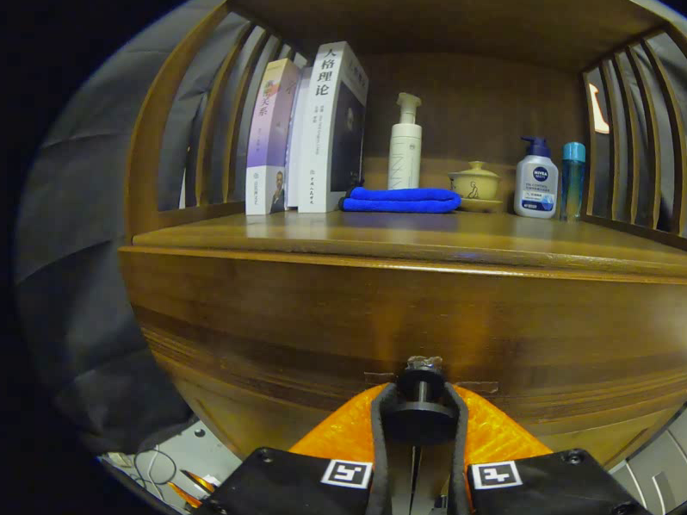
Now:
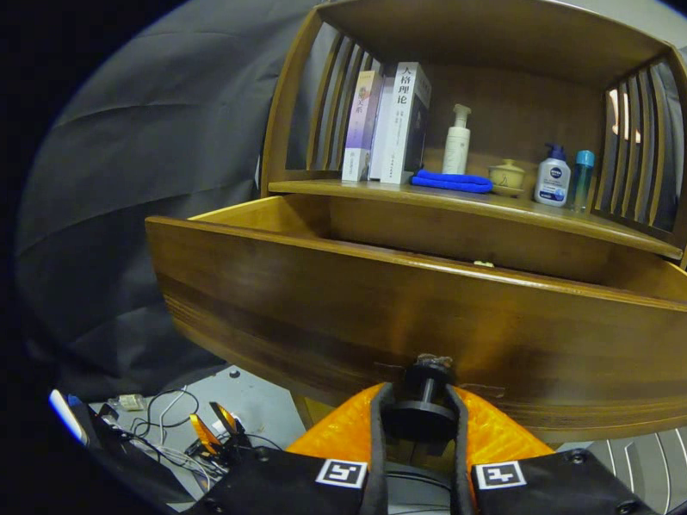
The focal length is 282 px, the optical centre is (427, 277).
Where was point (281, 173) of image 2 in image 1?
[154, 218]
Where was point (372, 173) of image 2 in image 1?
[289, 199]
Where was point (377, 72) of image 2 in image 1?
[290, 61]
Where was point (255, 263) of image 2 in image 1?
moved
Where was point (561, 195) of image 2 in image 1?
[550, 203]
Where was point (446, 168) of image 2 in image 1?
[392, 181]
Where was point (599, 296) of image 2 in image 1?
moved
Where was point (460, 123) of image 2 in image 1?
[407, 118]
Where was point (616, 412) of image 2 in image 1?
moved
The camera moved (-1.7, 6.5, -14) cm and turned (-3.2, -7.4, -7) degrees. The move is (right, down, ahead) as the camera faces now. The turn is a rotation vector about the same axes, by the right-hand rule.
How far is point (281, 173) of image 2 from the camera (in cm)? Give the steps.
Match in image 1: (154, 218)
Lens distortion: too large to triangulate
Depth by eye ≈ 33.4 cm
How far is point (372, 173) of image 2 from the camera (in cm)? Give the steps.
Match in image 1: (289, 199)
Lens distortion: too large to triangulate
Depth by eye ≈ 45.4 cm
